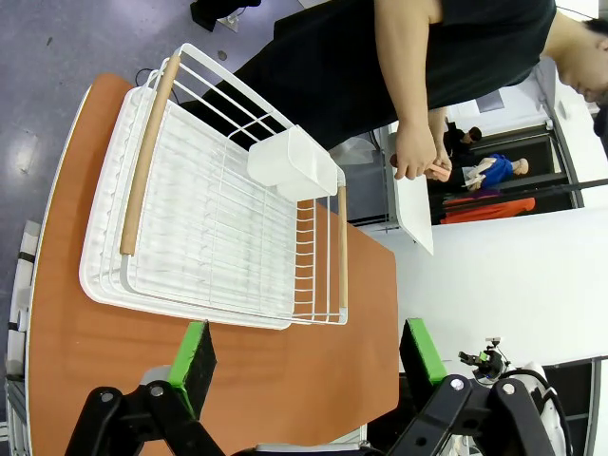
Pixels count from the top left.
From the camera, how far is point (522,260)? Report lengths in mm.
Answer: Its depth is about 1629 mm.
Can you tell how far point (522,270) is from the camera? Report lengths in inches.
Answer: It's roughly 63.4 in from the lens.
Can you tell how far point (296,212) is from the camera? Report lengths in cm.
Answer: Point (296,212) sits about 75.1 cm away.
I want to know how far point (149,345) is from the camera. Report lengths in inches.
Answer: Estimated at 15.8 in.
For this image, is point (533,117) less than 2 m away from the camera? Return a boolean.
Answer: false
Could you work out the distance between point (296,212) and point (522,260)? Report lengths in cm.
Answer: Looks like 151.2 cm.
